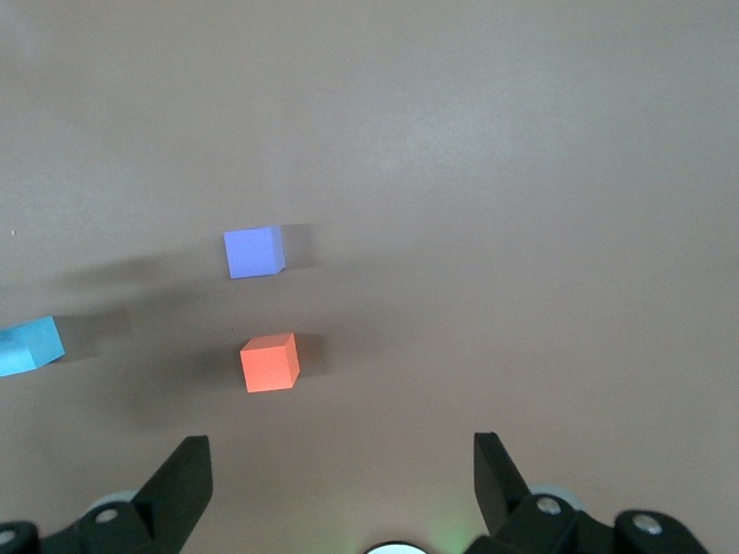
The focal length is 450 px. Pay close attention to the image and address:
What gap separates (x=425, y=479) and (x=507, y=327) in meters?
0.273

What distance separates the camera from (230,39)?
57.3cm

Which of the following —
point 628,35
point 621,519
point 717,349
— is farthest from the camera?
point 717,349

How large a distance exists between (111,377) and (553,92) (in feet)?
2.459

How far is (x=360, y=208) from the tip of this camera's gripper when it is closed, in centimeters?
47.6

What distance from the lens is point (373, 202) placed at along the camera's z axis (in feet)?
2.006

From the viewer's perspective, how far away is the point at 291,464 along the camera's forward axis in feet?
2.278

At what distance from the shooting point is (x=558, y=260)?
0.622m

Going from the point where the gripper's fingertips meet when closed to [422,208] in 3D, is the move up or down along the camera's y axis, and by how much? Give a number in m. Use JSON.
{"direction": "up", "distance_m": 0.156}

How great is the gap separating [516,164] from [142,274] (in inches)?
21.45

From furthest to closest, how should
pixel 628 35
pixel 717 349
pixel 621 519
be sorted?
pixel 717 349
pixel 628 35
pixel 621 519

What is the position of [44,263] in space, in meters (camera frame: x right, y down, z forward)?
(-0.472, -0.022, 0.637)

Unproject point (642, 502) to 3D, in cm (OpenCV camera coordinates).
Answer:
(42.5, 35.2, 69.6)

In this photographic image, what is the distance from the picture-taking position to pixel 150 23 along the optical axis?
571mm

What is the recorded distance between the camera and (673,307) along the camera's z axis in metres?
0.632

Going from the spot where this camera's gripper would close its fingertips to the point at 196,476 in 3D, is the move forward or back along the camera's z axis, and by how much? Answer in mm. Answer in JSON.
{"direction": "back", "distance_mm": 24}

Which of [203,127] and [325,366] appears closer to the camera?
[203,127]

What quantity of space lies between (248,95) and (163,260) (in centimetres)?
25.9

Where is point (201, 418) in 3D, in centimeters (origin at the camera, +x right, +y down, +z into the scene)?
(-26.2, 21.4, 68.1)

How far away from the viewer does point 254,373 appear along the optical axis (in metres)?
0.599

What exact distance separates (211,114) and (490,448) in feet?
1.921

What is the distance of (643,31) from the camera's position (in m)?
0.562

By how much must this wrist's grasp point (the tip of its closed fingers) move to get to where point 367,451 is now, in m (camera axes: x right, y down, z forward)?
(0.004, 0.207, 0.524)

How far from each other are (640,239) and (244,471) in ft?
2.231

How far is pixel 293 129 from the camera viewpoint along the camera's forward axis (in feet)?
1.948

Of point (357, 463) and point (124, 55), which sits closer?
point (124, 55)
